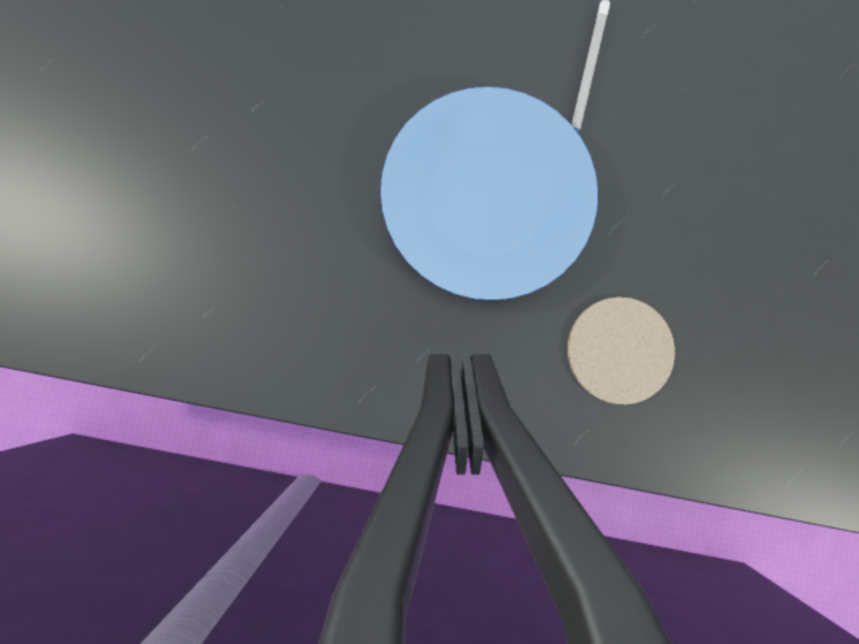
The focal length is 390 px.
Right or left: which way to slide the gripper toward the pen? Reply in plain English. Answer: Right, as far as I can tell.
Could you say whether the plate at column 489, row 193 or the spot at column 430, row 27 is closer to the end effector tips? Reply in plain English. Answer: The plate is nearer.
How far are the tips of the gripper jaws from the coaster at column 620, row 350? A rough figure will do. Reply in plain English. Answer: About 253 mm from the coaster.
